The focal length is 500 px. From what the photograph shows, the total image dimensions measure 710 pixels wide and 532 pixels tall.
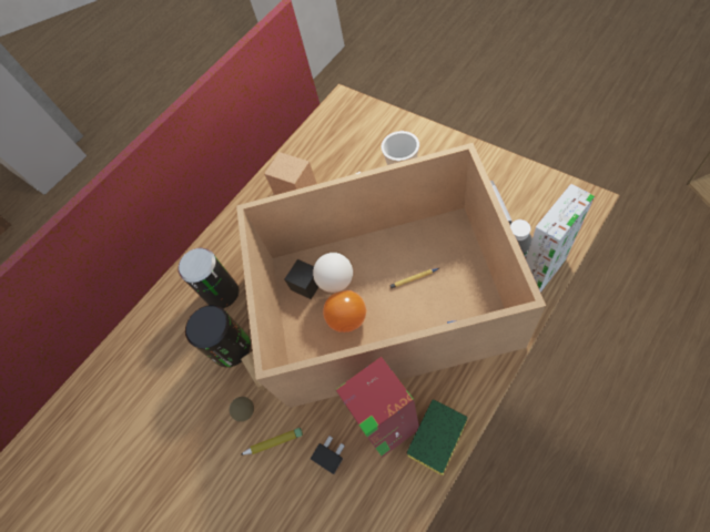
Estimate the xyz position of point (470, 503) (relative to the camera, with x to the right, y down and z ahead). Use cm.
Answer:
(35.6, 73.1, 152.1)

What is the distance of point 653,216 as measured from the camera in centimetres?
188.7

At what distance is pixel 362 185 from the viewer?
82.5 cm

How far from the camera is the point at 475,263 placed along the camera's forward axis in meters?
0.887

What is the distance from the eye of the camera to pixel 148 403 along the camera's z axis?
0.856m

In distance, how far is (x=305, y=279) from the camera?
2.857 ft

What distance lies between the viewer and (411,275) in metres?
0.895

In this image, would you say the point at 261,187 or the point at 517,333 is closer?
the point at 517,333

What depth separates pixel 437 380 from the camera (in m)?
0.801

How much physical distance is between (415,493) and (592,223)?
1.835ft

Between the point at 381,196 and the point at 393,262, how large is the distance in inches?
5.01

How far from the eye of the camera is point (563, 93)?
7.362ft

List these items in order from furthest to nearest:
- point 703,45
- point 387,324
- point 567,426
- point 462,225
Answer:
point 703,45
point 567,426
point 462,225
point 387,324

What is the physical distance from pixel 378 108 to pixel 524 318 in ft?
2.063

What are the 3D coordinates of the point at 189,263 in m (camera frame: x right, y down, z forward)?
(-0.280, -0.005, 0.835)

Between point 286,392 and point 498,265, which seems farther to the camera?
point 498,265

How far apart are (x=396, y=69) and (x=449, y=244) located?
1.832 meters
